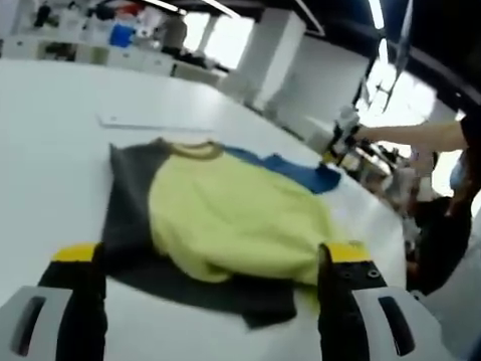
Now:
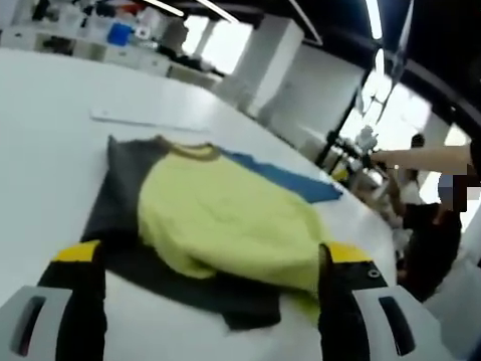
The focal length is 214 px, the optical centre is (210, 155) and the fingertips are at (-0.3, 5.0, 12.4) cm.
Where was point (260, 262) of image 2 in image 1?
[270, 261]
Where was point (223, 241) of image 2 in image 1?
[233, 242]
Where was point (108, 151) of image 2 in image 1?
[111, 158]
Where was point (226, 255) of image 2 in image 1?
[238, 256]
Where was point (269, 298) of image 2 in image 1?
[282, 294]
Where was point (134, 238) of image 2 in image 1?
[149, 248]
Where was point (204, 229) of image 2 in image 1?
[214, 231]
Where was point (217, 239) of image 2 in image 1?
[227, 240]
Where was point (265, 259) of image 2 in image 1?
[275, 258]
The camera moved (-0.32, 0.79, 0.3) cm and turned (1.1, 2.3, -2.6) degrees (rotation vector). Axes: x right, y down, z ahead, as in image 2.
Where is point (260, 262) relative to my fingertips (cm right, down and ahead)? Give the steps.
Match in image 1: (270, 261)
Lens distortion: too large to triangulate
Depth by eye ≈ 16.1 cm
Right of the camera ≈ 4.2 cm
Down from the camera ≈ 9.1 cm
Offset = (right, down, depth) - fingertips = (4.2, 9.1, 16.1) - (-0.3, 5.0, 12.4) = (4.5, 4.1, 3.7) cm
Is that point where the fingertips would close? no
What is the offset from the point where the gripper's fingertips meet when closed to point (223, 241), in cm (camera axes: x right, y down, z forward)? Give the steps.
Match in image 1: (233, 242)
Lens distortion: small
Without the rotation = (233, 242) rotated by (-1.1, -2.3, 2.6) degrees = (220, 247)
Disparity in y = 247 - 241 = 6 px, too small to triangulate
Depth by eye ≈ 19.7 cm
Right of the camera ≈ 1.3 cm
Down from the camera ≈ 8.4 cm
Offset = (right, down, depth) - fingertips = (1.3, 8.4, 19.7) - (-0.3, 5.0, 12.4) = (1.6, 3.4, 7.3) cm
Is that point where the fingertips would close? no
